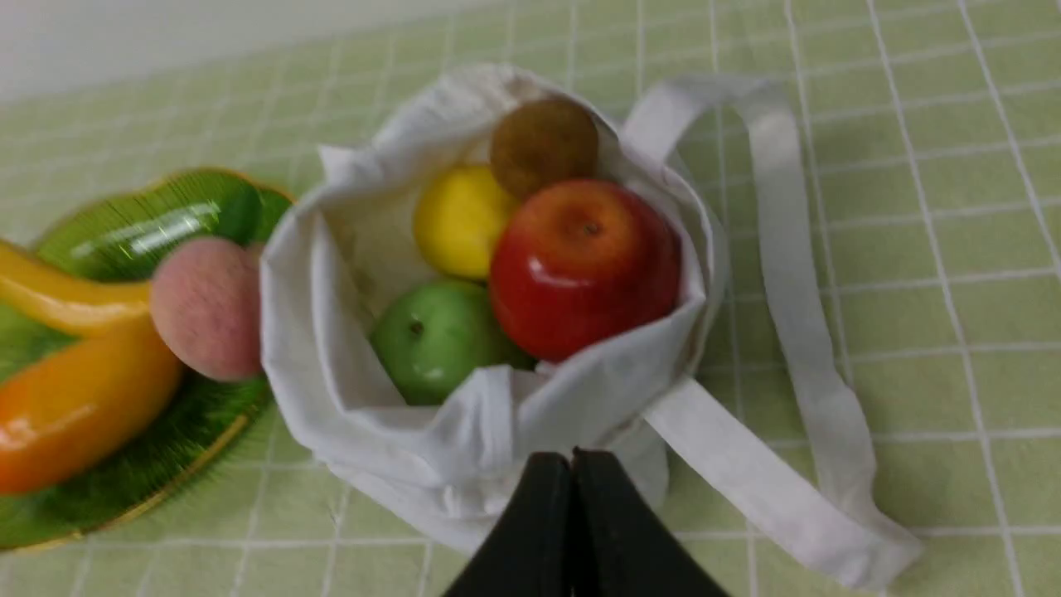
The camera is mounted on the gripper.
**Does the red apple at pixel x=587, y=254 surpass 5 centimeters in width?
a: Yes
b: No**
a

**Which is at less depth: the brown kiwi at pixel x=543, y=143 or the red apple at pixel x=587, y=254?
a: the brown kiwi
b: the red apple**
b

